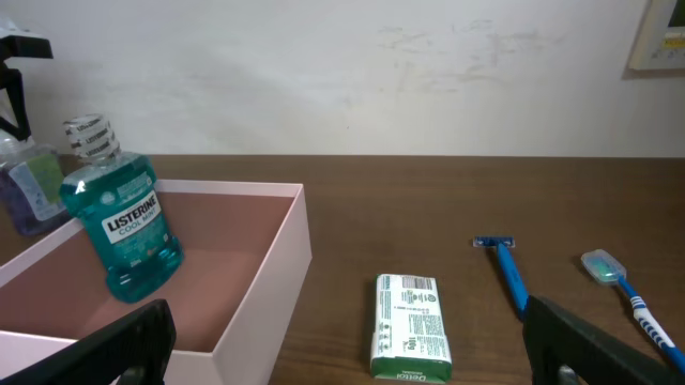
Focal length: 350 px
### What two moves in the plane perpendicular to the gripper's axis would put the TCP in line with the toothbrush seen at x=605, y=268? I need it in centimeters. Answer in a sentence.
To line the gripper up with the toothbrush seen at x=605, y=268 in its own frame, it should move 25.2 centimetres to the right and 13.3 centimetres down.

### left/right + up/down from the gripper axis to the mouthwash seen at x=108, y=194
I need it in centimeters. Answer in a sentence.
Aligning the claw with the mouthwash seen at x=108, y=194 in the gripper's own frame takes 19.2 centimetres to the left and 4.9 centimetres down.

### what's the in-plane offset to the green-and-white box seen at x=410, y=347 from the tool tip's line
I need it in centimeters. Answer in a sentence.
For the TCP to aim directly at the green-and-white box, the required in-plane correction is 5.0 centimetres to the right and 13.3 centimetres down.

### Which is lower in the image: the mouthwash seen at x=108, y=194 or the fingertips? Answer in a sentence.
The fingertips are lower in the image.

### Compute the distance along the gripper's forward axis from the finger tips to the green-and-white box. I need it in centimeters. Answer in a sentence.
Along the tool axis, the green-and-white box sits beyond the tool tip by 10.7 centimetres.

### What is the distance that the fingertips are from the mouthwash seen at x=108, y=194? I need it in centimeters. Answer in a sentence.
The distance from the fingertips to the mouthwash seen at x=108, y=194 is 27.1 centimetres.

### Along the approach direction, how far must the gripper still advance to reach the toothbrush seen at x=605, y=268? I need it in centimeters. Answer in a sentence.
The fingertips would draw level with the toothbrush seen at x=605, y=268 after a forward move of 19.8 centimetres.

